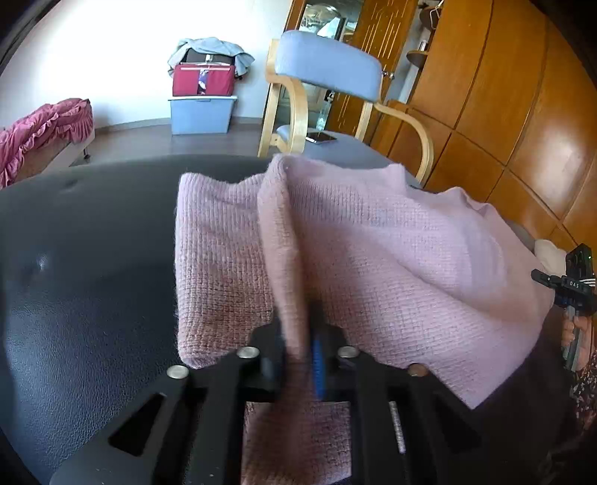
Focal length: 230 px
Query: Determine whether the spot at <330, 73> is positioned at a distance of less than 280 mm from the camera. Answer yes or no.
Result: no
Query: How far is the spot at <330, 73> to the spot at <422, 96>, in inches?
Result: 32.4 in
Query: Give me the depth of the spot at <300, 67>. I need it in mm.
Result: 631 mm
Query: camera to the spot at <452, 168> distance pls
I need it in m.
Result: 1.001 m
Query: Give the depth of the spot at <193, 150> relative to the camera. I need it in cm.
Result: 144.8 cm
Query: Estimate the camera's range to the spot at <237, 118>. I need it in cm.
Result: 203.5 cm
